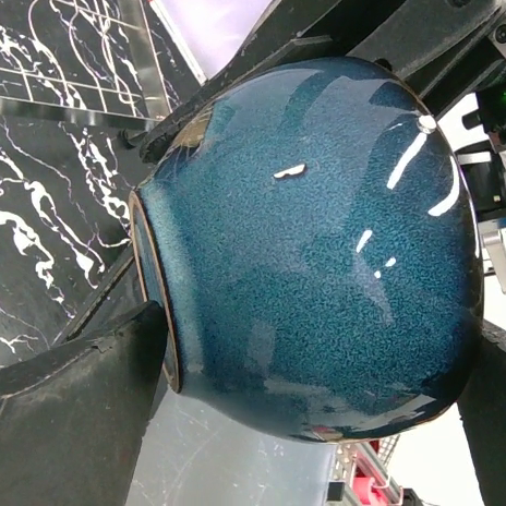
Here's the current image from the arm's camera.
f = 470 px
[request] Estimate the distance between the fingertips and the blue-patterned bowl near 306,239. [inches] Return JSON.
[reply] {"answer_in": 2.1}
